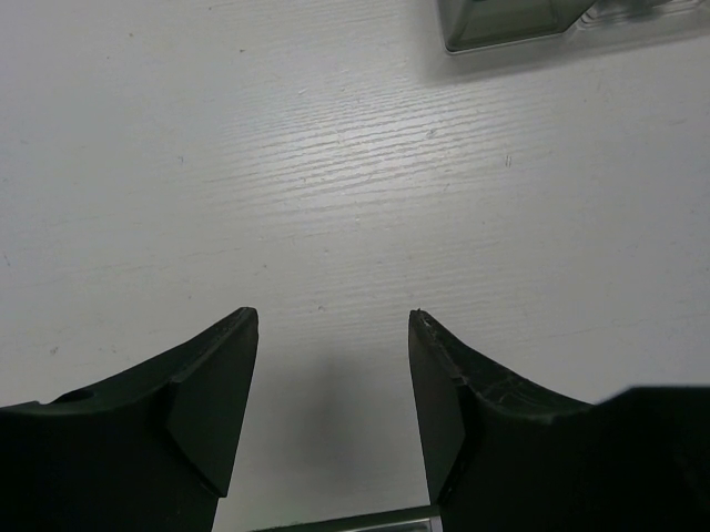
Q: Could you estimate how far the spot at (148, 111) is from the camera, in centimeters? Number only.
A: 26.1
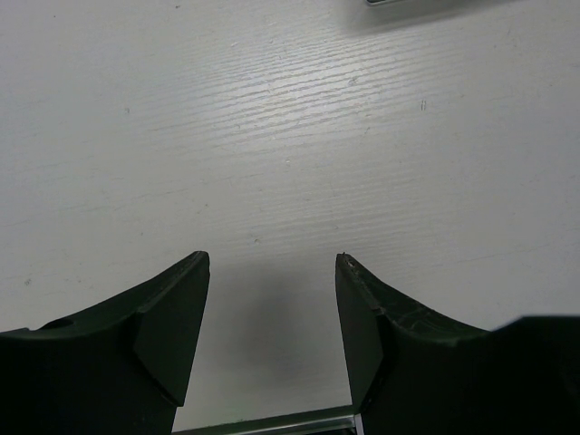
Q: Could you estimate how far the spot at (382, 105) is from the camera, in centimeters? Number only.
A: 23.3
